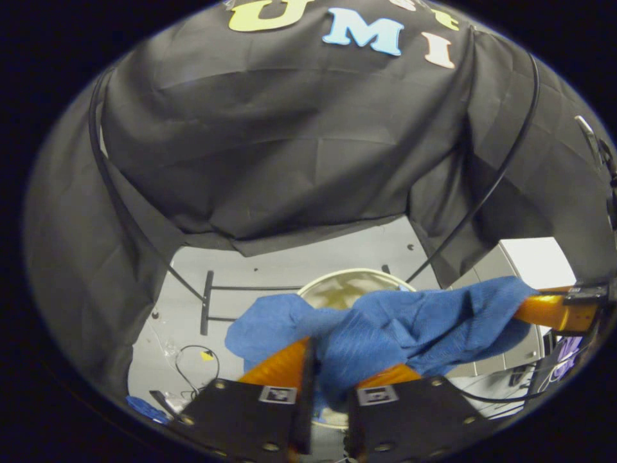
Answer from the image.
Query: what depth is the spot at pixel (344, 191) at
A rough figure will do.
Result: around 98 cm
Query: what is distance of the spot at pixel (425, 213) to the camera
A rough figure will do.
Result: around 121 cm
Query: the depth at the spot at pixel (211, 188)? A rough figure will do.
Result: around 81 cm
